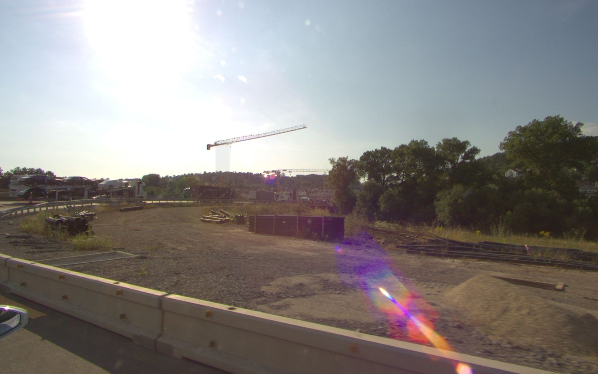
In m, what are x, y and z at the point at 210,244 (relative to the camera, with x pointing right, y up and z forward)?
(-3.60, -2.01, 12.36)

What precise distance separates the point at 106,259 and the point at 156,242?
14.2 feet

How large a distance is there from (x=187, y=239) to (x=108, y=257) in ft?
17.3

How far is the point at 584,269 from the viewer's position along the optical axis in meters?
8.75

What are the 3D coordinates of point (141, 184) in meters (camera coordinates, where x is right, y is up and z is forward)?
(-30.62, 1.51, 59.45)

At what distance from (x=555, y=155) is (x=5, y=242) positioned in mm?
102690

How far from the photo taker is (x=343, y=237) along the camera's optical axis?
1497cm

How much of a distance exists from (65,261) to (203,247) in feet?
14.4

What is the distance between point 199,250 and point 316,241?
18.0 ft

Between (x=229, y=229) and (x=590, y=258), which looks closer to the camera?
(x=590, y=258)

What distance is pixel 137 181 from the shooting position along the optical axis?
58.8m

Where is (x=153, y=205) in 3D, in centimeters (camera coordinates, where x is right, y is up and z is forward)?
(-2467, -201, 5178)

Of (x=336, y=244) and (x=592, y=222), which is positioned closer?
(x=336, y=244)

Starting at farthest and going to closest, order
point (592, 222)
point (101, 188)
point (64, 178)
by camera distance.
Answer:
1. point (592, 222)
2. point (101, 188)
3. point (64, 178)

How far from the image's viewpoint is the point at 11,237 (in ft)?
38.3

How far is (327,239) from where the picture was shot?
14.2 m

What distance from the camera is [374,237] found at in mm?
15608

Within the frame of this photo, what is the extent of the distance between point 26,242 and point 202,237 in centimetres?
628

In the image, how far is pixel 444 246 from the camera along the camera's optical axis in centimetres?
1192

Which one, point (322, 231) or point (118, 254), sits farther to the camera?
point (322, 231)

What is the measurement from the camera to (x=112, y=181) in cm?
5382

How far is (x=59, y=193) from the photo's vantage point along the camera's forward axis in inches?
1788

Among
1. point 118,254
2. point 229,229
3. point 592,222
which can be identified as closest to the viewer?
point 118,254
